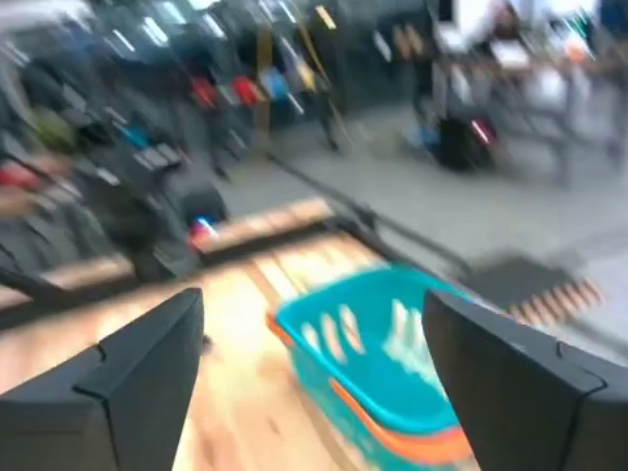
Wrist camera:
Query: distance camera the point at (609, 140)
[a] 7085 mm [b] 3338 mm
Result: b
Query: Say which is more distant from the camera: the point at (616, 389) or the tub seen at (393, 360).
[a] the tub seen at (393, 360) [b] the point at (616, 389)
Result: a
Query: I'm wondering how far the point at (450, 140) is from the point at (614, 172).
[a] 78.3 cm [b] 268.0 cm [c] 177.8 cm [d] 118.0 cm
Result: d
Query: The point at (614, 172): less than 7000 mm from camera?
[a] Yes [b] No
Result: a
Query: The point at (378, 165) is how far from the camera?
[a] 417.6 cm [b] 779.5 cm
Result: a
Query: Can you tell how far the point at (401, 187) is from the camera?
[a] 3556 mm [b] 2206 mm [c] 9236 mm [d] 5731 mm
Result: a
